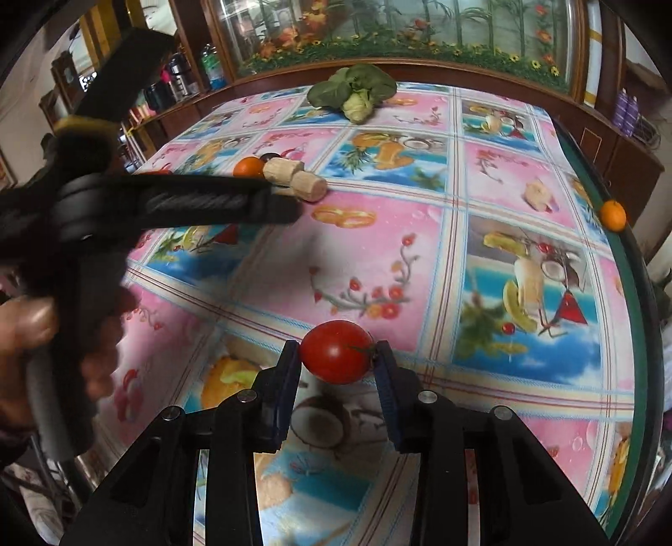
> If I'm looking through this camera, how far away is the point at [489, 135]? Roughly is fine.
I'd estimate 26 cm.
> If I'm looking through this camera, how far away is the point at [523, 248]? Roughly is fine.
I'd estimate 16 cm.
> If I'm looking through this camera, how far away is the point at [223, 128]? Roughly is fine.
I'd estimate 42 cm.
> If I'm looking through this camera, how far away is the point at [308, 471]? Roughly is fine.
I'd estimate 11 cm.
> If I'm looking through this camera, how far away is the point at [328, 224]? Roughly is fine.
I'd estimate 20 cm.
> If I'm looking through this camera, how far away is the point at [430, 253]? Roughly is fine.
I'd estimate 17 cm.
